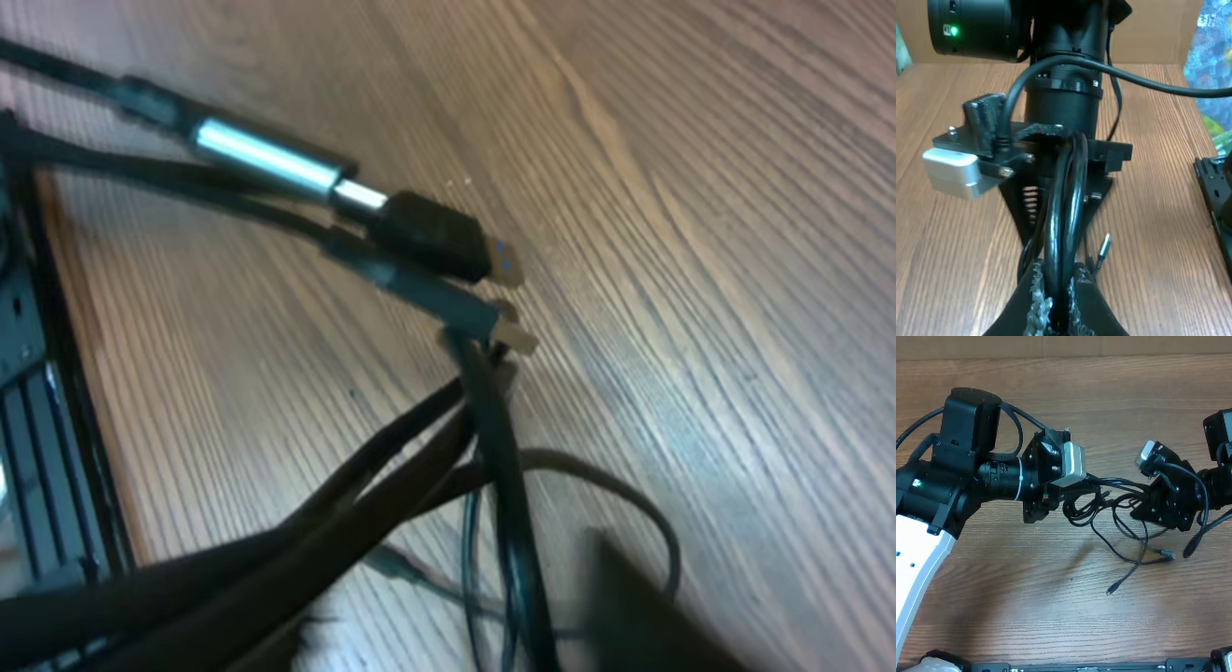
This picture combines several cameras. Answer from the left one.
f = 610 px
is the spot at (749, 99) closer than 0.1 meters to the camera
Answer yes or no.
no
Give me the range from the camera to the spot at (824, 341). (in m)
0.269 meters
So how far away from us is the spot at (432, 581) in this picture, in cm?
30.0 centimeters
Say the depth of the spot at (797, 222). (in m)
0.284 meters
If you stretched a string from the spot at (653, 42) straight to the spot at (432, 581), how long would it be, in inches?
12.2 inches
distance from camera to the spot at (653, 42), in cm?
32.9 centimeters
